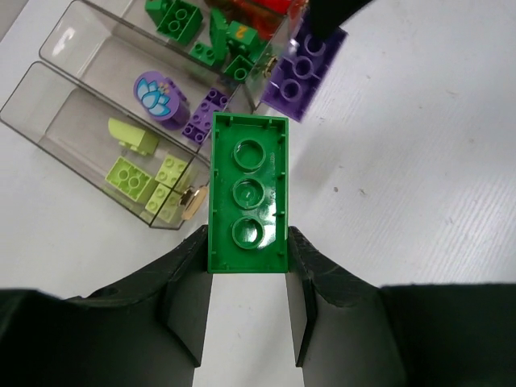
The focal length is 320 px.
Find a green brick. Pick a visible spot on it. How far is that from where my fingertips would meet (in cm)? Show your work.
Where the fingertips would meet: pixel (247, 232), depth ≈ 14.9 cm
Green brick: pixel (180, 24), depth ≈ 36.1 cm
Ahead = object depth - fingertip depth = 36.1 - 14.9 = 21.2 cm
Right of the fingertips ≈ -8.7 cm
Down from the fingertips ≈ -21.6 cm
Straight-line distance = √(ahead² + right² + down²) = √(21.2² + (-8.7)² + (-21.6)²) = 31.5 cm
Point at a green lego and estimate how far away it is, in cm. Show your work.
Pixel: (250, 153)
Opposite edges: (247, 115), (247, 272)
Apparent span = 272 - 115 = 157 px
True span ≈ 6.2 cm
Depth = focal length × true span / apparent span = 320 × 6.2 / 157 = 12.6 cm
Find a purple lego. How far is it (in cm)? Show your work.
Pixel: (301, 68)
Opposite edges: (278, 110), (317, 39)
Apparent span = √((317 - 278)² + (110 - 39)²) = 81 px
True span ≈ 5.0 cm
Depth = focal length × true span / apparent span = 320 × 5.0 / 81 = 19.8 cm
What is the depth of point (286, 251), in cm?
12.5
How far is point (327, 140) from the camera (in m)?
0.339
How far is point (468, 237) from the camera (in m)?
0.304
